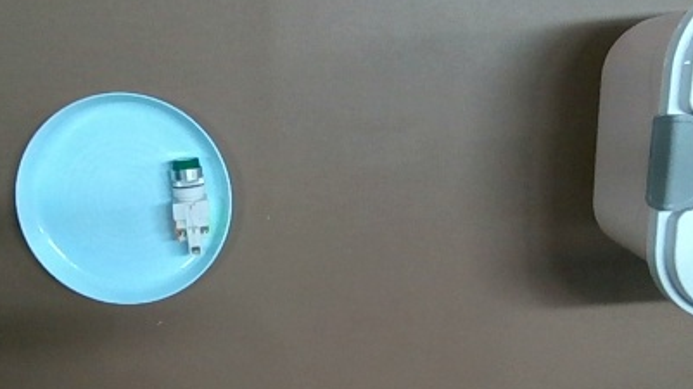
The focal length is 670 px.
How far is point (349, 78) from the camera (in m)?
0.572
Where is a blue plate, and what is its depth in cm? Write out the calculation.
Position in the image: (94, 199)
Endpoints: (16, 198), (230, 198)
Size in pixels = 230 - 16 = 214 px
Actual size ≈ 18.5 cm
Distance from the camera = focal length × actual size / size in pixels = 670 × 18.5 / 214 = 57.9 cm
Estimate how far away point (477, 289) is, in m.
0.622
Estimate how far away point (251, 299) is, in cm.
61.7
